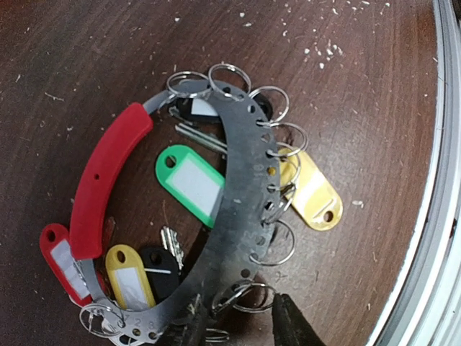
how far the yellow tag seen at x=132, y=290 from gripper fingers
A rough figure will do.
5 centimeters
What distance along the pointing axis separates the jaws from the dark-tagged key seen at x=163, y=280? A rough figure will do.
1 centimeter
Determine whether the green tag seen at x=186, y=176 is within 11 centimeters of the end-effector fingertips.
yes
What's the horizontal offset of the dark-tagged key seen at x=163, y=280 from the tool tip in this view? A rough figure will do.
4 centimeters left
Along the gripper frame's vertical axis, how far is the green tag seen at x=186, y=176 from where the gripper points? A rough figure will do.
4 centimeters up
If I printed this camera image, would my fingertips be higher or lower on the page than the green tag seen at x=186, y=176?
lower
